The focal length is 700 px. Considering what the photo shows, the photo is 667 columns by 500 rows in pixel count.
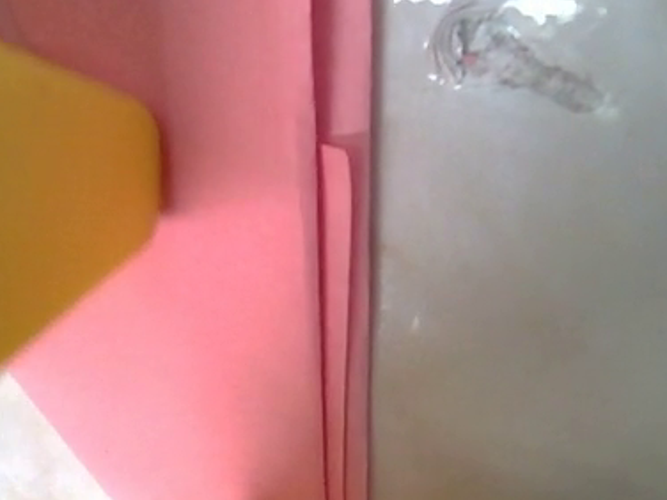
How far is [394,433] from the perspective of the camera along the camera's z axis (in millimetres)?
74

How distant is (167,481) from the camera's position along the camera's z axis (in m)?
0.090

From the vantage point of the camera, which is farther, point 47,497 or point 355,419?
point 47,497

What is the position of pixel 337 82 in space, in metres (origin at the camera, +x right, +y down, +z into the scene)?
(0.000, -0.015, 0.063)

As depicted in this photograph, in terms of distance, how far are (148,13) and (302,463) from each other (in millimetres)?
51

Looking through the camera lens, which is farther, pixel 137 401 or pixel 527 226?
pixel 137 401

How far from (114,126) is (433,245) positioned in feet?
0.105

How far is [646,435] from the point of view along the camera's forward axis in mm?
63

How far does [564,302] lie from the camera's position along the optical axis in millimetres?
63

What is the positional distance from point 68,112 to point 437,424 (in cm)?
4.6

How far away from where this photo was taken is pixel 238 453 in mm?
82

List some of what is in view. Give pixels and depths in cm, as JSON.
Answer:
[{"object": "paper", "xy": [224, 334], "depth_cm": 7.8}]

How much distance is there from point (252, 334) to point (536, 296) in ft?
0.098

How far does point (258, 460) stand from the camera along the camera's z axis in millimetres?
81

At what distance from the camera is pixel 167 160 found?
74 millimetres

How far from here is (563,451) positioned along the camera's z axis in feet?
0.218

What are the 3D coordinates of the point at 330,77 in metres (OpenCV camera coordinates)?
(0.000, -0.015, 0.064)
